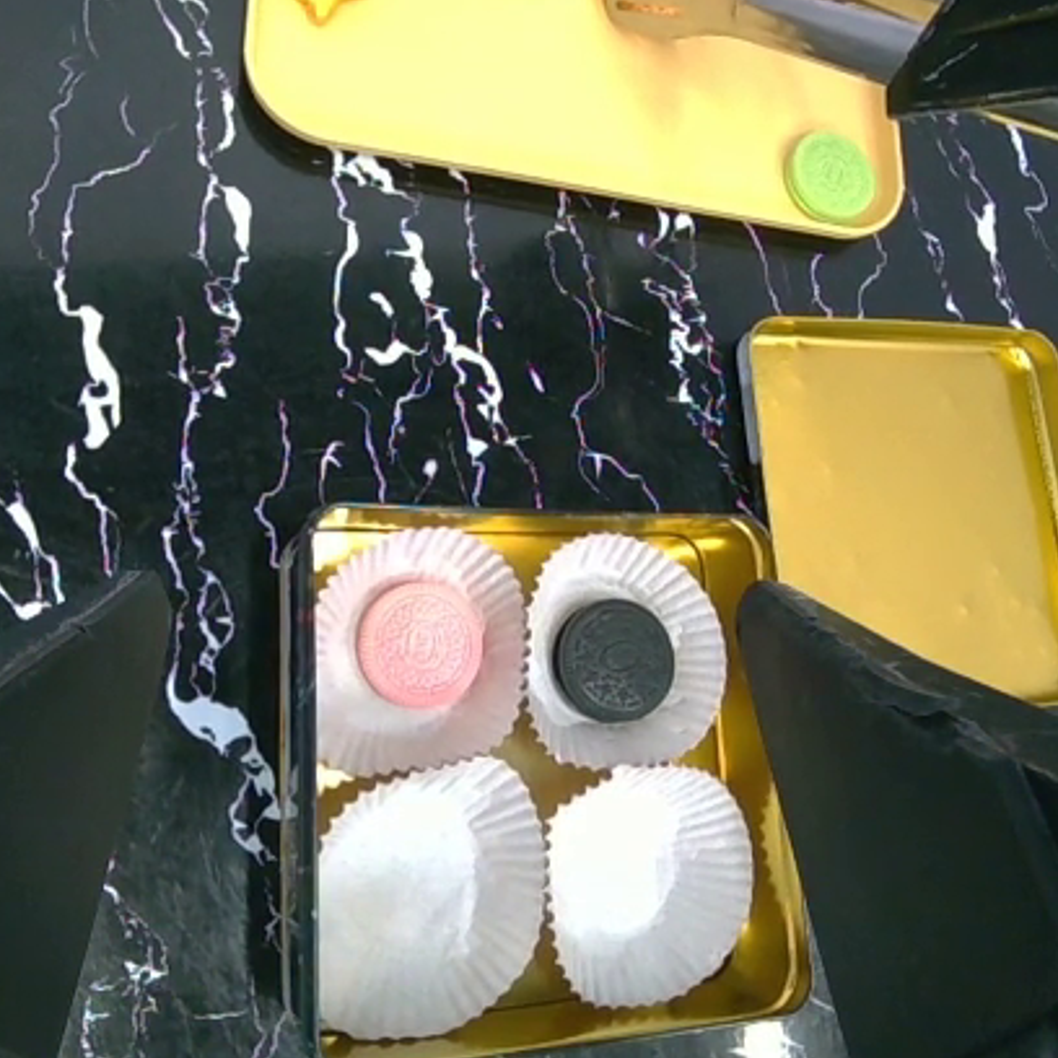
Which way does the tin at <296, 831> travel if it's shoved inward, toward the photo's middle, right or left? right
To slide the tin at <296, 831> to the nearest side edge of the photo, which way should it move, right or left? left
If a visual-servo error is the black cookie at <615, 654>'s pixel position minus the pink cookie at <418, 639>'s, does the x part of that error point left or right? right
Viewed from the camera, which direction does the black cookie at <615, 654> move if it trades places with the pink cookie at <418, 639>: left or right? left
